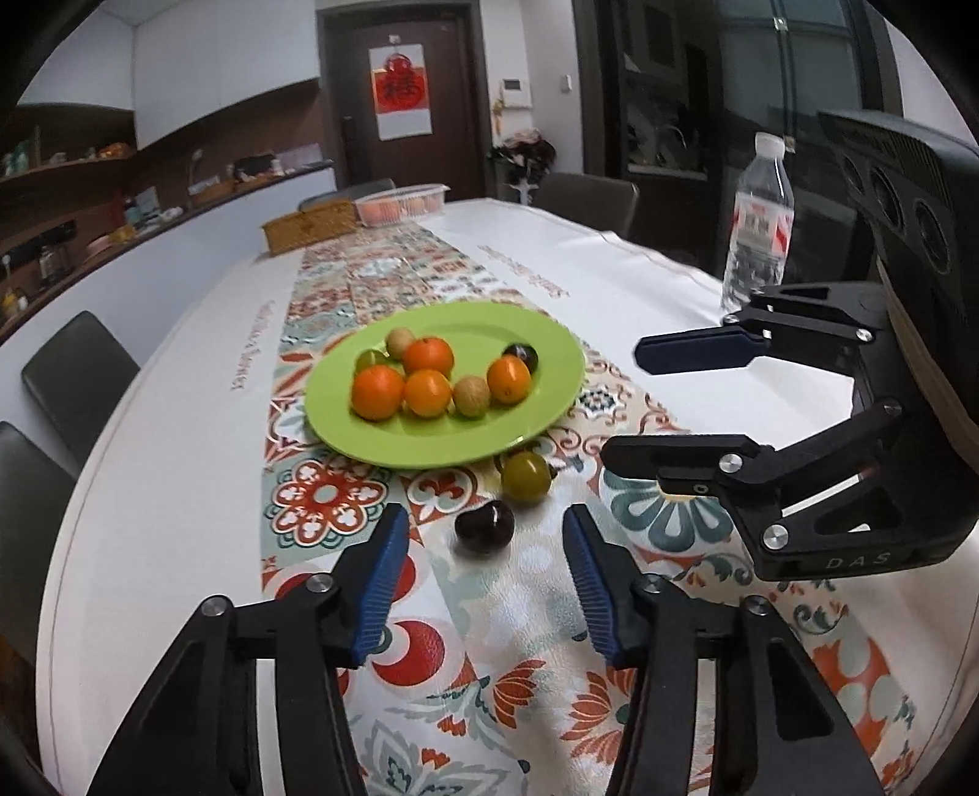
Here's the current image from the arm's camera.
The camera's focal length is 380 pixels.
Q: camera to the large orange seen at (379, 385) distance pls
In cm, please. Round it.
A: I'd say 25 centimeters.
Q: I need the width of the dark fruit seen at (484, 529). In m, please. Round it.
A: 0.03 meters, roughly.
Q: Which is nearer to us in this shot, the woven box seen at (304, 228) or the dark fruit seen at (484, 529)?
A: I'd say the dark fruit.
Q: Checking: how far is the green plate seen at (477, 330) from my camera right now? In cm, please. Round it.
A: That's 35 centimeters.
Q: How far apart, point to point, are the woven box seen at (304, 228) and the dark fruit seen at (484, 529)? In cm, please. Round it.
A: Straight line: 97 centimeters.
